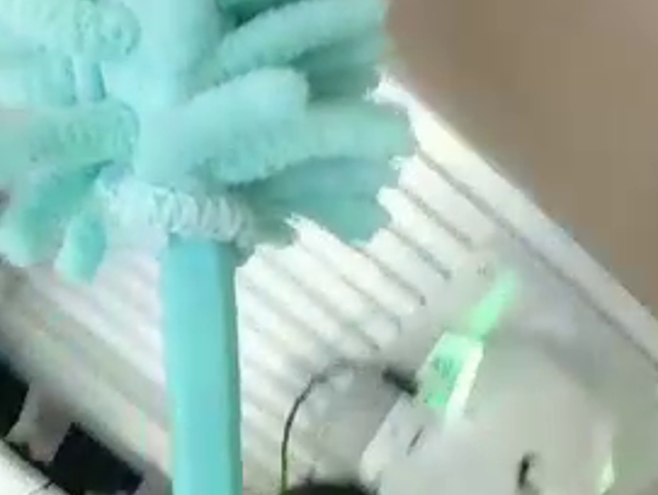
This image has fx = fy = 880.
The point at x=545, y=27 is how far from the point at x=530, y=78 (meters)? about 0.029 m
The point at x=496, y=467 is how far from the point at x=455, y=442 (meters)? about 0.051 m
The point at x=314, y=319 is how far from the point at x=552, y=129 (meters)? about 0.312 m
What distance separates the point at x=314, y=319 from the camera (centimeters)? about 71.2 cm
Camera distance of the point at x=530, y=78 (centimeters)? about 44.9 cm
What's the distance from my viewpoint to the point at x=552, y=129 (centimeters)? about 45.7 cm
